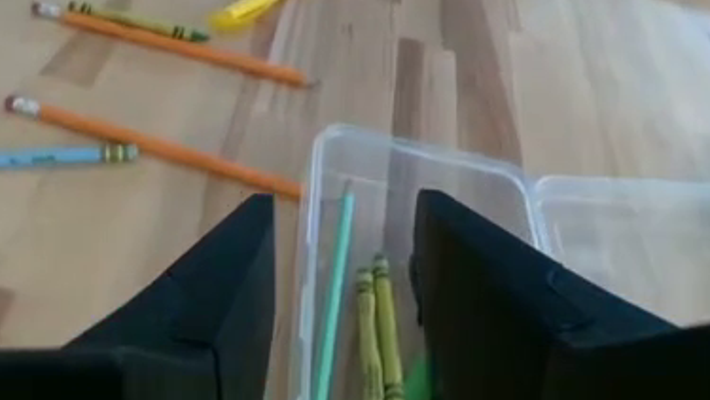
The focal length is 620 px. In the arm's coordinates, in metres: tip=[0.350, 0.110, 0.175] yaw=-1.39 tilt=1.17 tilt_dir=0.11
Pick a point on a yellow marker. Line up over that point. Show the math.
Yellow marker: at (237, 16)
Where the gripper would land: below the picture
Error right in the picture ~ -0.017 m
Error up in the picture ~ 0.282 m
Picture right, in the arm's axes = (cos(yaw), sin(yaw)) = (cos(-1.39), sin(-1.39)) = (0.180, -0.984)
Picture up, in the arm's axes = (-sin(yaw), cos(yaw)) = (0.984, 0.180)
Move = error right * picture right + error up * picture up = -0.017 * (0.180, -0.984) + 0.282 * (0.984, 0.180) = (0.274, 0.067) m
Target = tip + move = (0.350, 0.110) + (0.274, 0.067) = (0.624, 0.177) m
Distance to move = sqrt(0.274**2 + 0.067**2) = 0.282 m
Lined up before the move (within 0.02 m)? 0.282 >= 0.02, so no
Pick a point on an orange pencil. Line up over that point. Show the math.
Orange pencil: at (17, 103)
Where the gripper would land: below the picture
Error right in the picture ~ -0.130 m
Error up in the picture ~ 0.177 m
Picture right, in the arm's axes = (cos(yaw), sin(yaw)) = (cos(-1.39), sin(-1.39)) = (0.180, -0.984)
Picture up, in the arm's axes = (-sin(yaw), cos(yaw)) = (0.984, 0.180)
Move = error right * picture right + error up * picture up = -0.130 * (0.180, -0.984) + 0.177 * (0.984, 0.180) = (0.151, 0.160) m
Target = tip + move = (0.350, 0.110) + (0.151, 0.160) = (0.501, 0.270) m
Distance to move = sqrt(0.151**2 + 0.160**2) = 0.220 m
Lined up before the move (within 0.02 m)? 0.220 >= 0.02, so no
